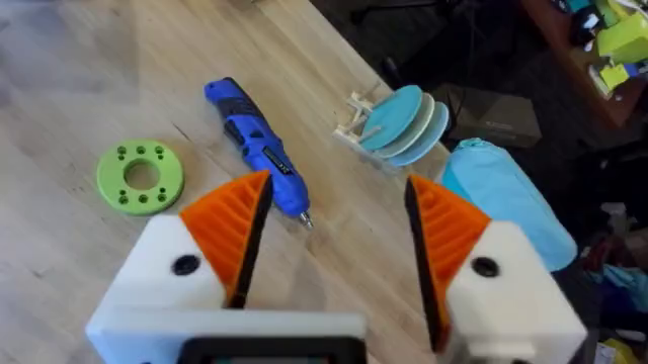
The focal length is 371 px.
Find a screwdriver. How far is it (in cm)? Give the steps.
Location: (258, 150)
Endpoints: (215, 81), (310, 219)
Size in pixels = sqrt((310 - 215)**2 + (219 - 81)**2) = 168 px
Actual size ~ 22.4 cm
Depth = focal length * actual size / size in pixels = 371 * 22.4 / 168 = 49.5 cm
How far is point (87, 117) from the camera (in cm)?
43.8
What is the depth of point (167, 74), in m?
0.495
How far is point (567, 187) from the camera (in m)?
2.363
